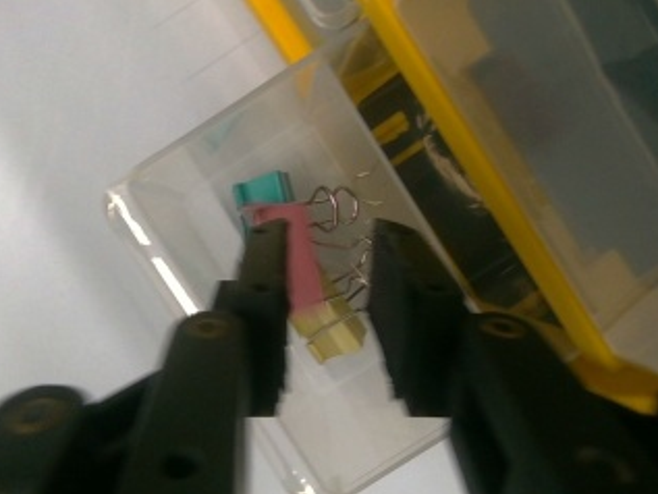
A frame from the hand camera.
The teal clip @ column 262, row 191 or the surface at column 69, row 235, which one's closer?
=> The teal clip @ column 262, row 191.
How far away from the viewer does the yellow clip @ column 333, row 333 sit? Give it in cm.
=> 20.0 centimetres.
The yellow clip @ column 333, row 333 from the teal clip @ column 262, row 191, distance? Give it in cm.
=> 6.9 centimetres.
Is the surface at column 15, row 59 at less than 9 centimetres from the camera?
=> No.
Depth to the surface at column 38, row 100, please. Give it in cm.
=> 21.8 centimetres.
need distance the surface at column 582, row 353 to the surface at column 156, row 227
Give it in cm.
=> 13.1 centimetres.
